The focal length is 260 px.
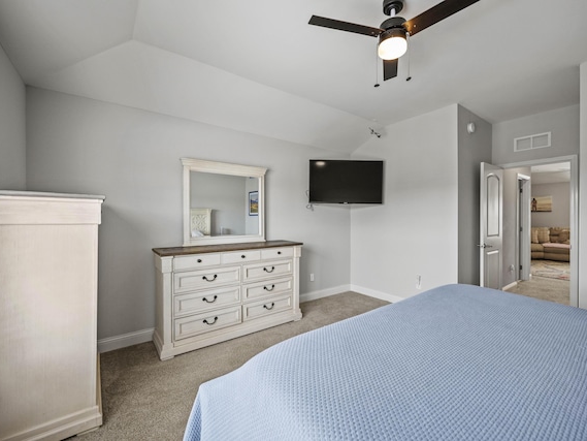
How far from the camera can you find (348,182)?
392 cm

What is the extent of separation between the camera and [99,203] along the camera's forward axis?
165 cm

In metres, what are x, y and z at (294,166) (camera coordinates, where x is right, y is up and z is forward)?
(0.02, 0.79, 3.87)

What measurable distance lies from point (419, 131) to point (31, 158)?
415 cm

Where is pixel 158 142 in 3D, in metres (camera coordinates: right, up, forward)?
(-1.41, 0.82, 2.79)

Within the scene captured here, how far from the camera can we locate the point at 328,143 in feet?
13.3

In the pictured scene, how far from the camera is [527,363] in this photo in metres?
0.98

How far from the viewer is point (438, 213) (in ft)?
11.0

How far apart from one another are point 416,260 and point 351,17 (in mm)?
2927

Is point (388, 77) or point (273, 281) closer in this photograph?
point (388, 77)

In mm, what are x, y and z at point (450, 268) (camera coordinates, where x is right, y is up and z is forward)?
(1948, -589, 3226)

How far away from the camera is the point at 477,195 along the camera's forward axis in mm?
3476

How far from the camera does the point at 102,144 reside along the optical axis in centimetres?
252

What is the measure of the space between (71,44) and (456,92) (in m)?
3.50

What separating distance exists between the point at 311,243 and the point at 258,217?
0.98 m

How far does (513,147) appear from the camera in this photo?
360 cm

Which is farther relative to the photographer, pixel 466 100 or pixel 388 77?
pixel 466 100

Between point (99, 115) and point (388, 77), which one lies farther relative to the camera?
point (99, 115)

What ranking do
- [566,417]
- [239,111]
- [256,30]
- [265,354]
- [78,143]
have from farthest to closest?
1. [239,111]
2. [78,143]
3. [256,30]
4. [265,354]
5. [566,417]

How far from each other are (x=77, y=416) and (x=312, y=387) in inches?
65.7

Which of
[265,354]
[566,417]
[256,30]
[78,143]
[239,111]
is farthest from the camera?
[239,111]

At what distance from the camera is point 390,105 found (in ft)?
10.7

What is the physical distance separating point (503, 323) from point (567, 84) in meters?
2.93
